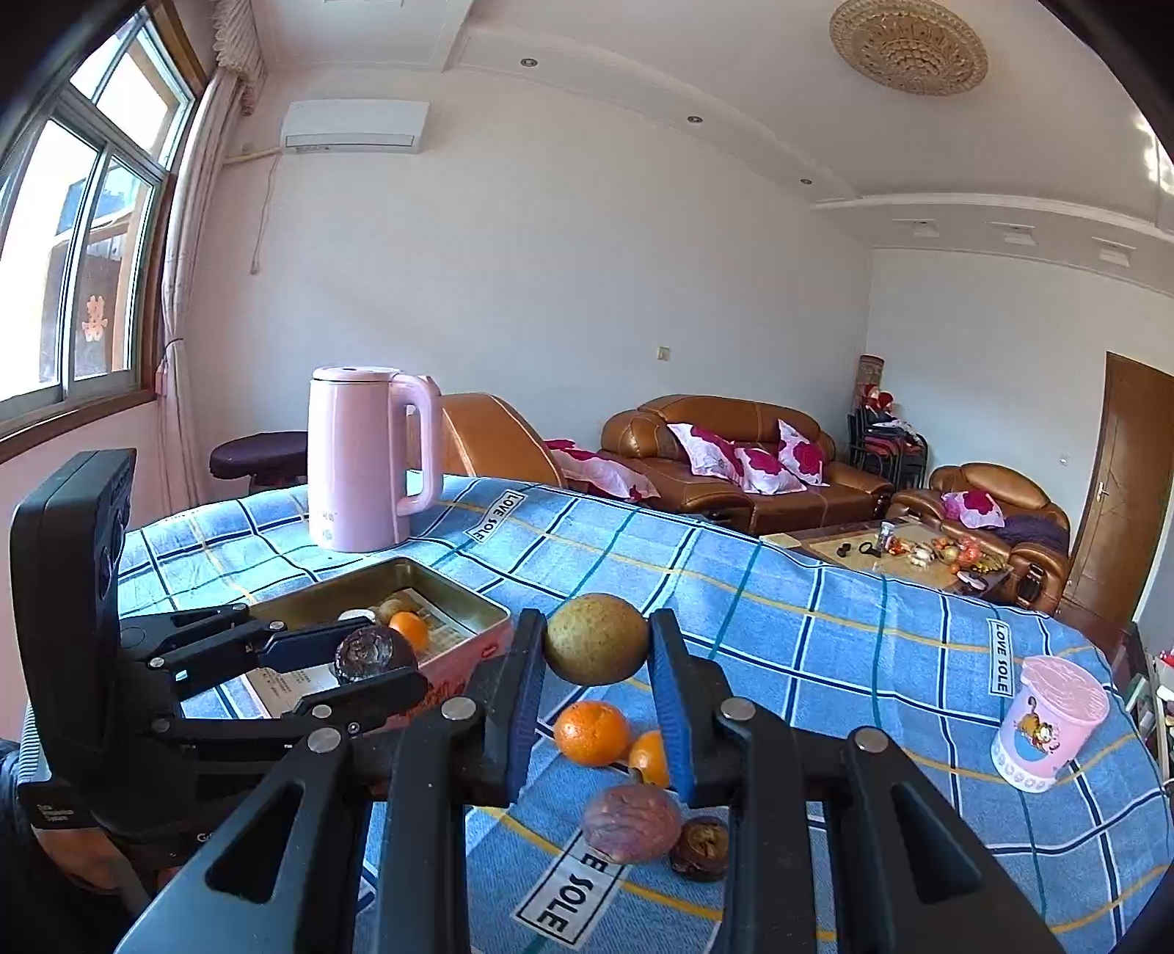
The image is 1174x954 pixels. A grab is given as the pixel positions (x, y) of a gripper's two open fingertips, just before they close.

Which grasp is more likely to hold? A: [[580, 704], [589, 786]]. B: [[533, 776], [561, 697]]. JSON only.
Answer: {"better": "A", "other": "slips"}

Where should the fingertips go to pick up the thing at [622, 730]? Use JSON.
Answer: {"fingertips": [[546, 718], [640, 729]]}

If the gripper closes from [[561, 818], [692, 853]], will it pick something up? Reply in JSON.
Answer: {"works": true}

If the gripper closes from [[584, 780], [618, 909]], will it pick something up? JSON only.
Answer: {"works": true}

